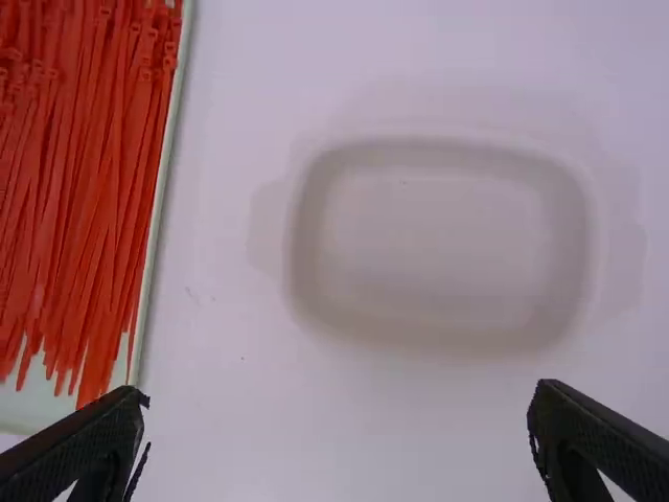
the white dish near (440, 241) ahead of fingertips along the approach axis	7.6 in
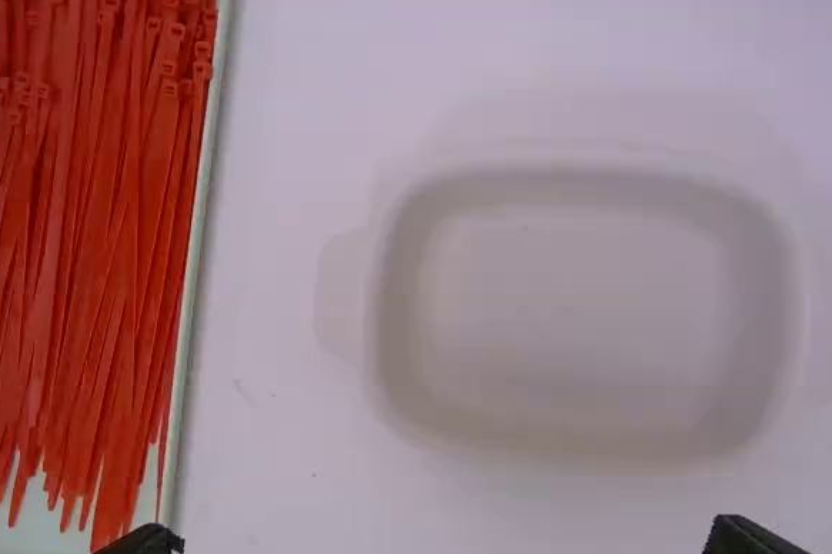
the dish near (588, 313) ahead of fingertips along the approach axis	7.6 in
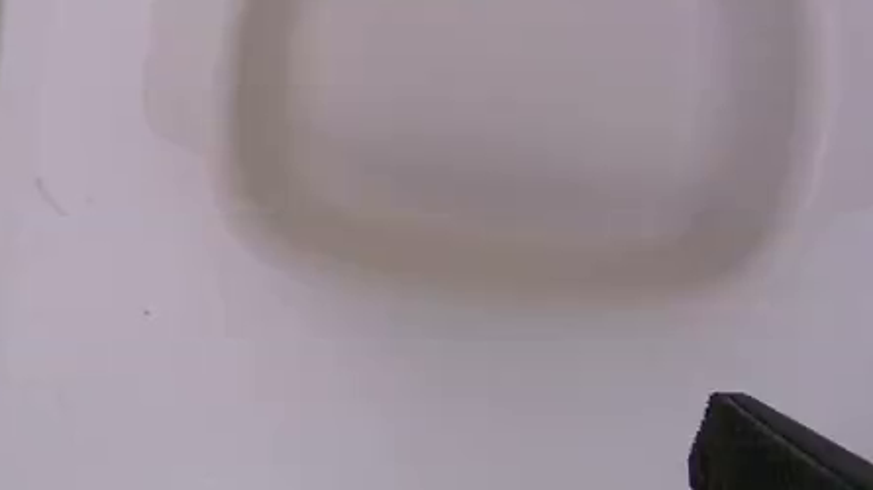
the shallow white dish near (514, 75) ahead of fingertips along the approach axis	7.8 in
